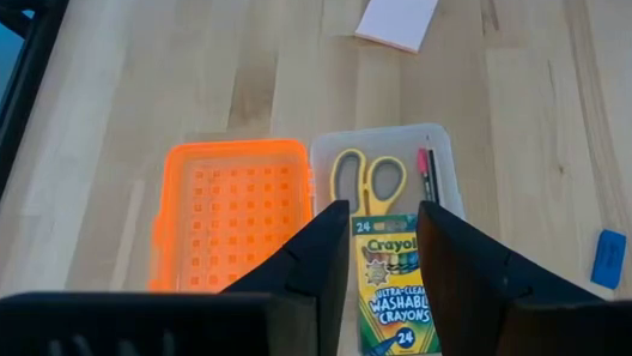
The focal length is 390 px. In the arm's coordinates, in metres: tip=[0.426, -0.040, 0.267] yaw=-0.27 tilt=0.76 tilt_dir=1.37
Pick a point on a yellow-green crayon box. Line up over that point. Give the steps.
Yellow-green crayon box: pixel (390, 287)
Going straight down, the gripper lands at: (381, 286)
Offset right in the image: about 0.008 m
Offset up in the image: about -0.001 m
Image right, in the arm's axes = (cos(yaw), sin(yaw)) = (cos(-0.27), sin(-0.27)) = (0.964, -0.267)
Image up, in the arm's axes = (-sin(yaw), cos(yaw)) = (0.267, 0.964)
Move = offset right * image right + offset up * image up = 0.008 * (0.964, -0.267) + (-0.001) * (0.267, 0.964) = (0.007, -0.003) m
New position = tip + move = (0.426, -0.040) + (0.007, -0.003) = (0.433, -0.043) m
Distance to move = sqrt(0.007^2 + (-0.003)^2) = 0.008 m
Lined up before the move (within 0.02 m)? 0.008 < 0.02, so yes
